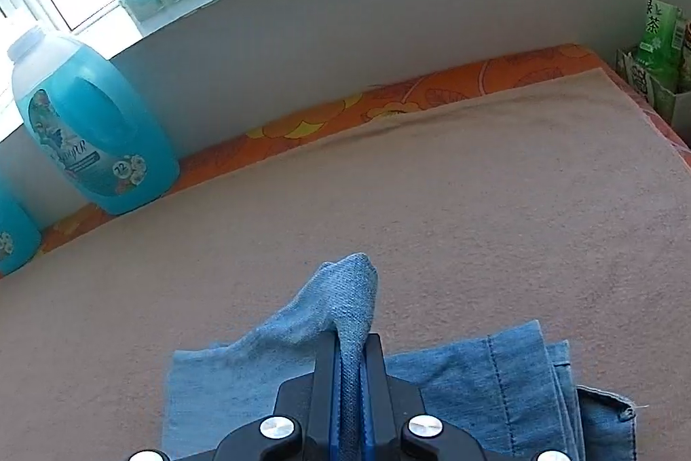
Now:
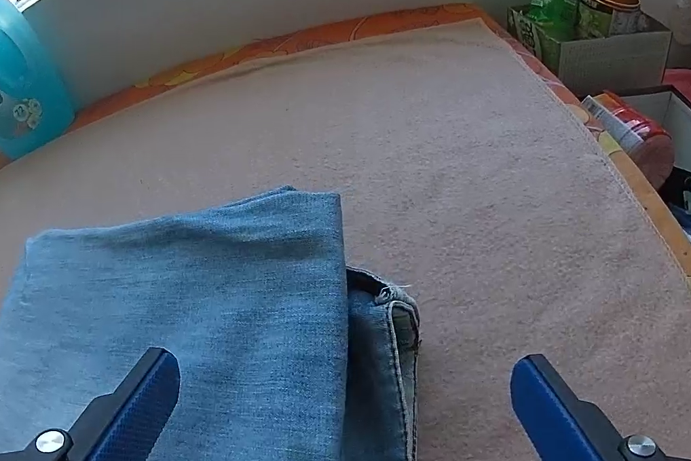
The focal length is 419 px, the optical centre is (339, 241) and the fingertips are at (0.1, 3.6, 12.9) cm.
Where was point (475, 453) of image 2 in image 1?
out of view
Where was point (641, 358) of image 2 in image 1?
out of view
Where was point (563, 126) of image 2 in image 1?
out of view
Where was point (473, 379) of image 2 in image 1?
[659, 449]
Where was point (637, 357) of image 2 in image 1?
out of view
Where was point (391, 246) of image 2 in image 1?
[589, 340]
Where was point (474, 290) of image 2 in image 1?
[655, 374]
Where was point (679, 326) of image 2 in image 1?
out of view
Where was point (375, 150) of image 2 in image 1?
[553, 236]
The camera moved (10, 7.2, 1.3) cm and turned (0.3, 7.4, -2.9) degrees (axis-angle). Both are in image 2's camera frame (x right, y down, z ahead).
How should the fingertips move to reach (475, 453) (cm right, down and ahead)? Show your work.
Match in image 1: out of view, so can't triangulate
Estimated depth ~ 16.2 cm
Right of the camera ~ 6.0 cm
Down from the camera ~ 9.4 cm
Offset = (right, down, depth) - fingertips = (6.0, 9.4, 16.2) - (0.1, 3.6, 12.9) = (5.9, 5.8, 3.3) cm
If I closed now, would that point be between the fingertips? no
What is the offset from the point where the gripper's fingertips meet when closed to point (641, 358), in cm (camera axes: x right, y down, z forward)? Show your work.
Match in image 1: out of view, so can't triangulate
Estimated depth ~ 16.4 cm
Right of the camera ~ 15.2 cm
Down from the camera ~ 5.9 cm
Offset = (right, down, depth) - fingertips = (15.2, 5.9, 16.4) - (0.1, 3.6, 12.9) = (15.1, 2.3, 3.5) cm
If I closed now, would that point be between the fingertips? no
